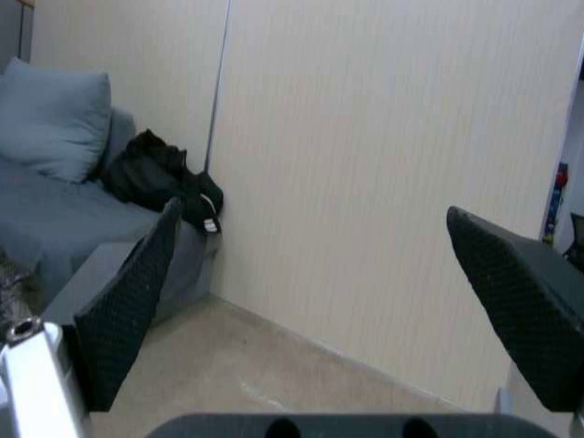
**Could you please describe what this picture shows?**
The picture shows a room seen from between two gripper fingers, with a sofa, a cushion and a dark item resting on the sofa beside a pale wall.

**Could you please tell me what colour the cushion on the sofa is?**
The cushion is blue-grey.

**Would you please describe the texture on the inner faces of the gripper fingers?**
The inner faces of the fingers have a fine, bumpy, grid-like texture.

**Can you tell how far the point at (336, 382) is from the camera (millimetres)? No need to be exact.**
Roughly 1079 mm.

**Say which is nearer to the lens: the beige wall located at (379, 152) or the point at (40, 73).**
The beige wall located at (379, 152).

